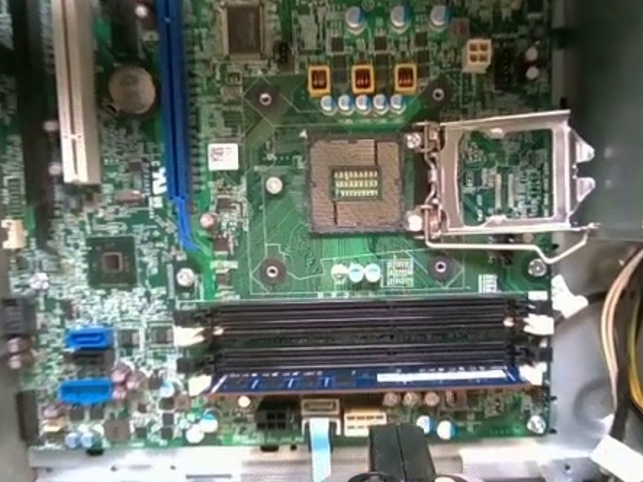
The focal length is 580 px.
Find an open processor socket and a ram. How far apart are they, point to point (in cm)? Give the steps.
Open processor socket: at (360, 186), depth ≈ 25.2 cm
Ram: at (369, 381), depth ≈ 24.0 cm
Gap in the image plane ≈ 8.4 cm
Depth gap = 25.2 − 24.0 = 1.2 cm
Total distance = √(gap in the image plane² + depth gap²) = √(8.4² + 1.2²) = 8.5 cm
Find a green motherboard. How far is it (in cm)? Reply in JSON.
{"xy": [266, 243], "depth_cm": 25.6}
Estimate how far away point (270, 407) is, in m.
0.256
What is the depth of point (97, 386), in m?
0.261
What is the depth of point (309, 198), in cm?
25.4
